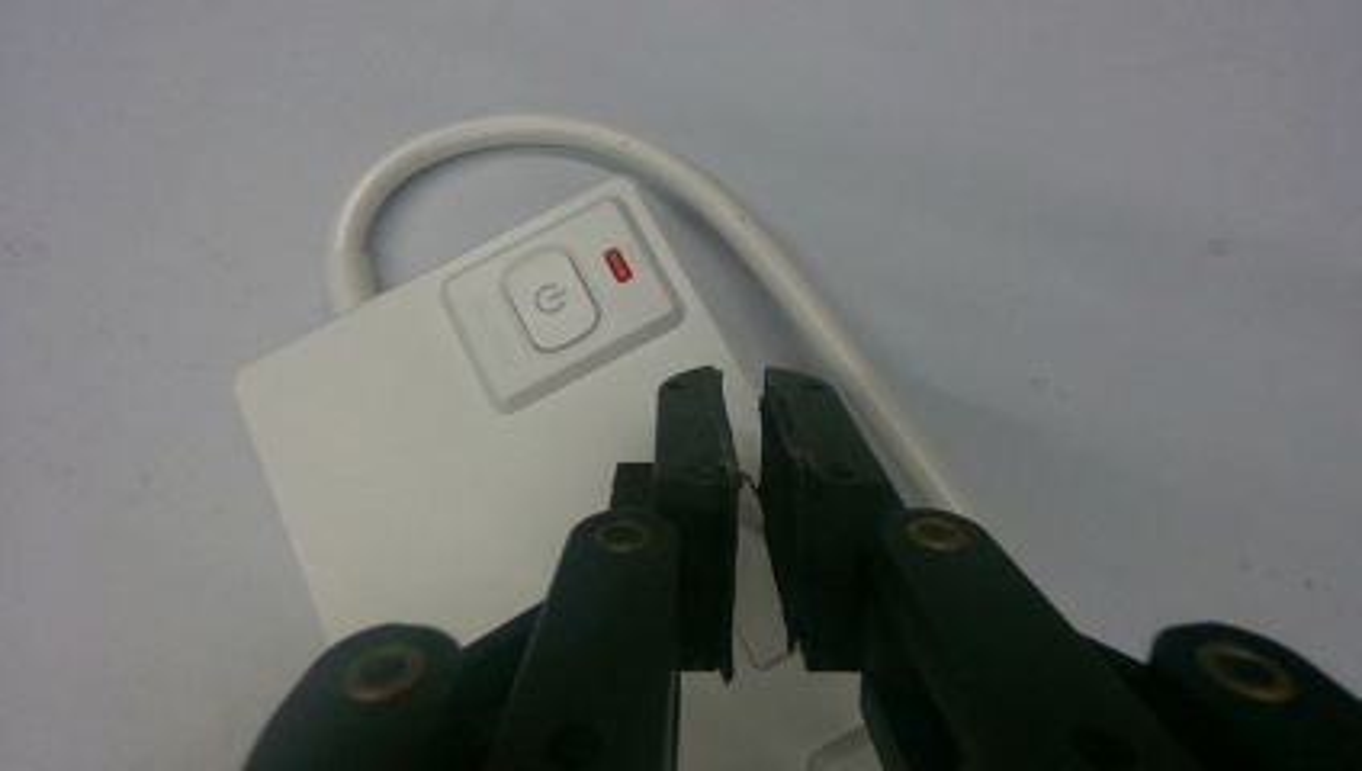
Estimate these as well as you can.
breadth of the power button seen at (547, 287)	1.3 centimetres.
